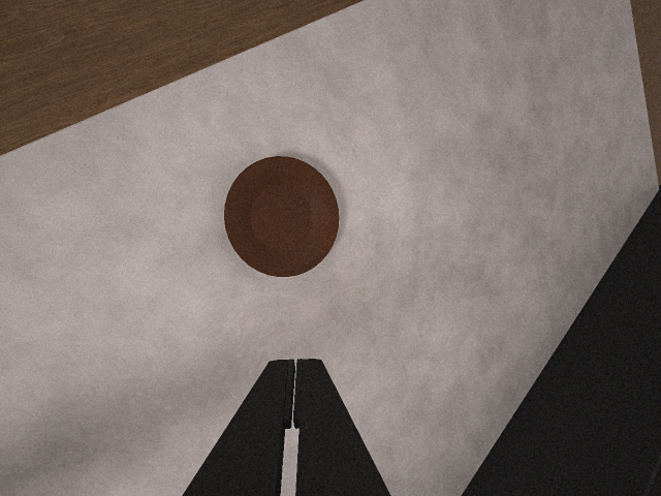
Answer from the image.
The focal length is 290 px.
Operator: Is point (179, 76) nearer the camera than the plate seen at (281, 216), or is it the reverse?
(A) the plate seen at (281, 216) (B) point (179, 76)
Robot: (A) the plate seen at (281, 216)
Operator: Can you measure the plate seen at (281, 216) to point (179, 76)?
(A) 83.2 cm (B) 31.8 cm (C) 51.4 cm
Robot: (A) 83.2 cm
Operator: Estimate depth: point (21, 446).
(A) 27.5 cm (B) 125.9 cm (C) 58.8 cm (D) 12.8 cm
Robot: (A) 27.5 cm
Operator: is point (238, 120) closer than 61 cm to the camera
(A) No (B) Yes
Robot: (B) Yes
